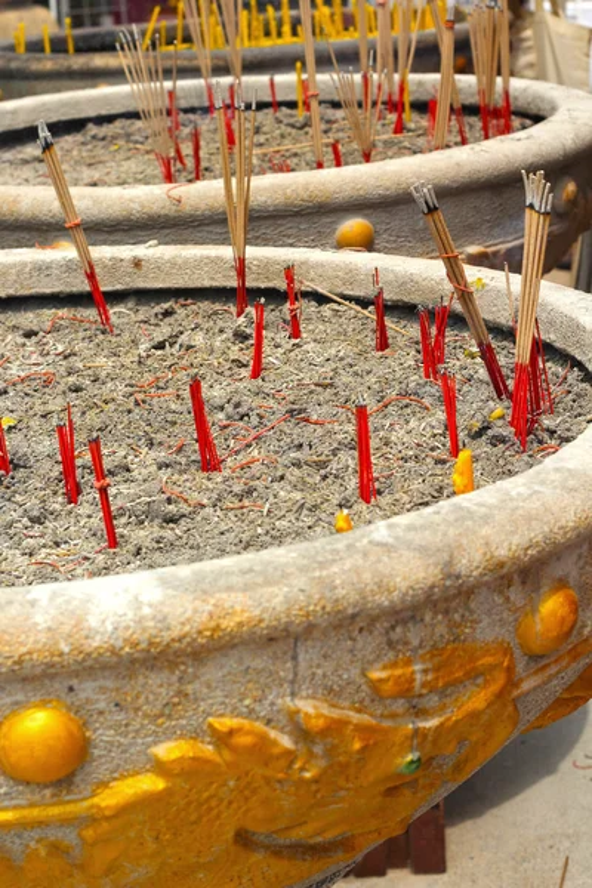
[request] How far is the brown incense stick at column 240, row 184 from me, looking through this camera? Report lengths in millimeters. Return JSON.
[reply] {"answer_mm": 2099}
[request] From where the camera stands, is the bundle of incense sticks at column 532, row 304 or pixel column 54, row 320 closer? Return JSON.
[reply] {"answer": "bundle of incense sticks at column 532, row 304"}
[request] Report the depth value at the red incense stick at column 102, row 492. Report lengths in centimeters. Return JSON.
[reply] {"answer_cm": 162.3}
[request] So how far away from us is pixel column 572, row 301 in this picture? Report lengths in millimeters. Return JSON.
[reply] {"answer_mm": 1863}
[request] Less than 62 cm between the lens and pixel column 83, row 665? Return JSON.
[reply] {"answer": false}
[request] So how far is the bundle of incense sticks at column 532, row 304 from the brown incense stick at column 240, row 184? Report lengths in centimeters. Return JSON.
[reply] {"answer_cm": 48.0}
